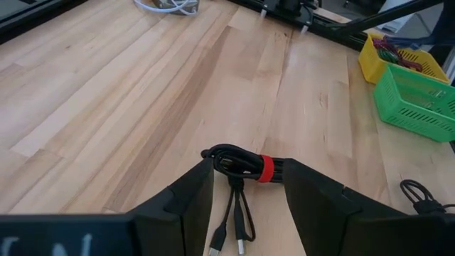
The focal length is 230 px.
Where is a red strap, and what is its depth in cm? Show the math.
Pixel: (269, 167)
Edge pixels: (264, 182), (268, 156)
Apparent size = √((268 − 264)² + (182 − 156)²) = 26 px
Real size ≈ 2.9 cm
Depth = focal length × real size / apparent size = 230 × 2.9 / 26 = 25.7 cm
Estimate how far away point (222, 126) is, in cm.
31.7
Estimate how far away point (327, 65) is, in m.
0.490
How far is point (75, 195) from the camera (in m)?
0.221
